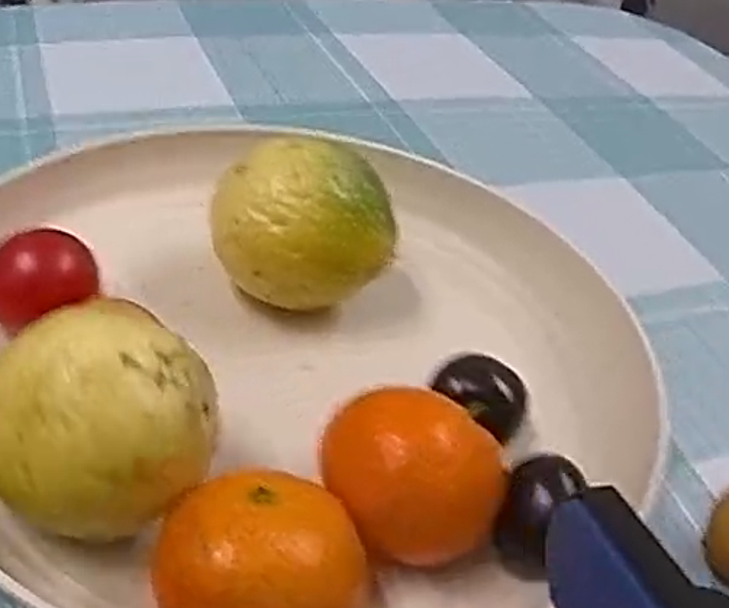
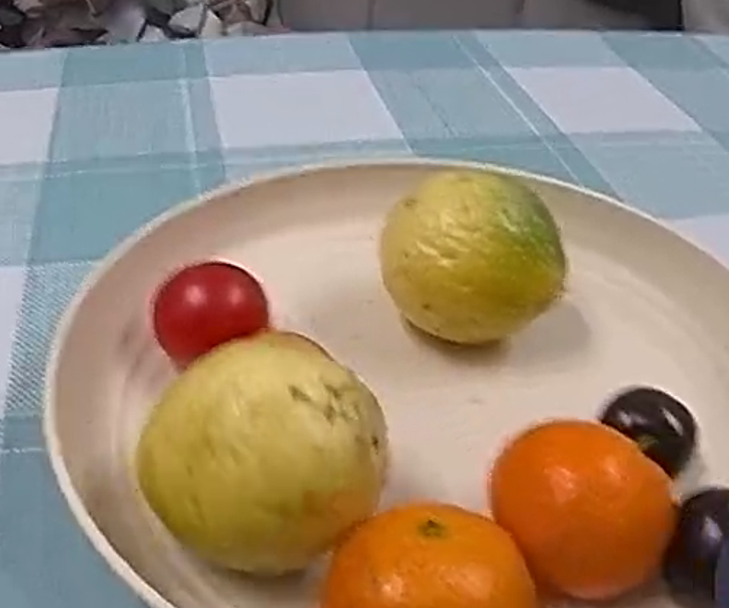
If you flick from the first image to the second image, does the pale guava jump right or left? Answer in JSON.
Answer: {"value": "right"}
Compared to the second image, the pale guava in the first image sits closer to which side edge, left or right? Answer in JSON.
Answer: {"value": "left"}
